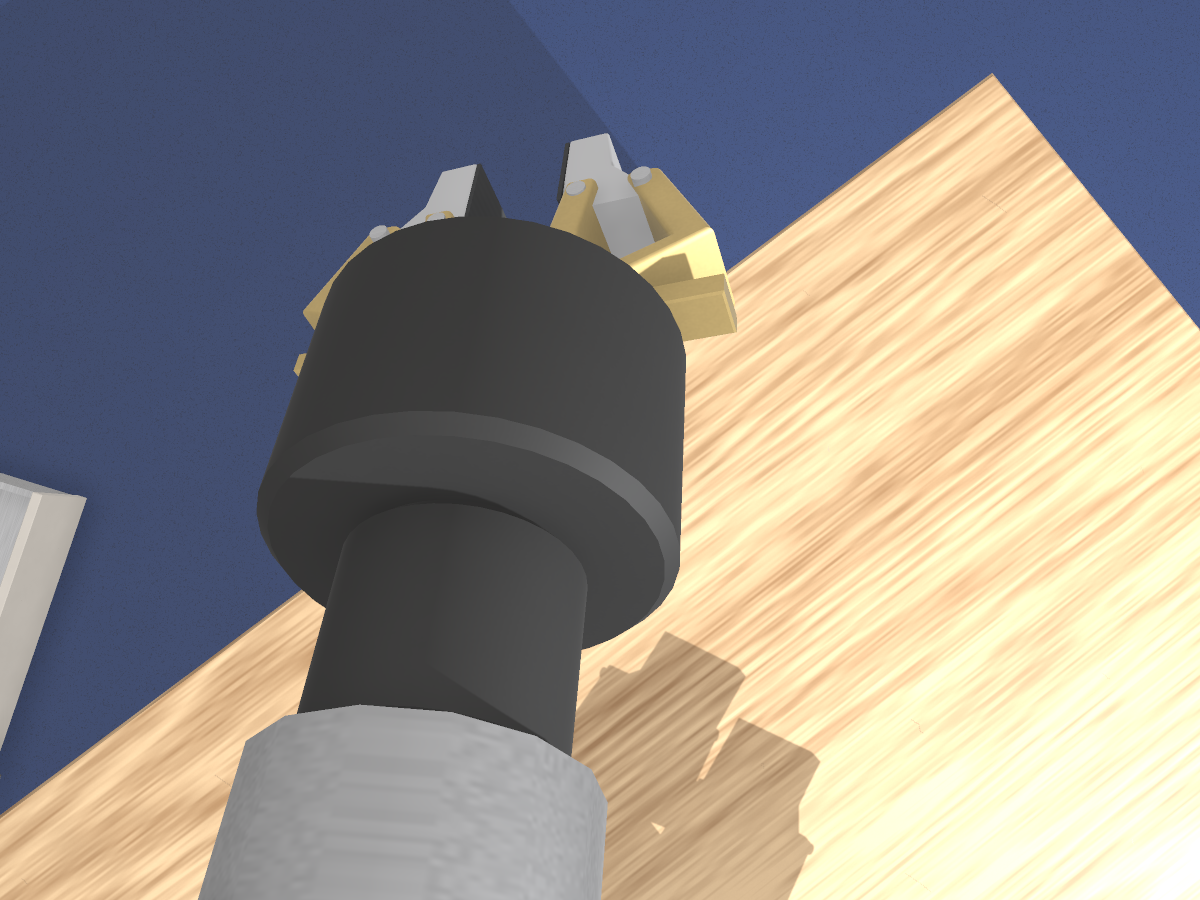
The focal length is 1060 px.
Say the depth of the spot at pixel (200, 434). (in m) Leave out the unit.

1.354

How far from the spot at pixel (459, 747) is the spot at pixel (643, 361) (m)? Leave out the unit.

0.079

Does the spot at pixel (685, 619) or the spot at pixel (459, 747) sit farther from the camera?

spot at pixel (685, 619)

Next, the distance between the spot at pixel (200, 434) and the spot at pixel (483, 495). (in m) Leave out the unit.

1.275

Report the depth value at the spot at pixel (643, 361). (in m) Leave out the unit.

0.192

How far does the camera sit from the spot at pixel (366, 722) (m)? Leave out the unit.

0.144

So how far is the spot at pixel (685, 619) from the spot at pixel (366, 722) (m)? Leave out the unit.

0.485

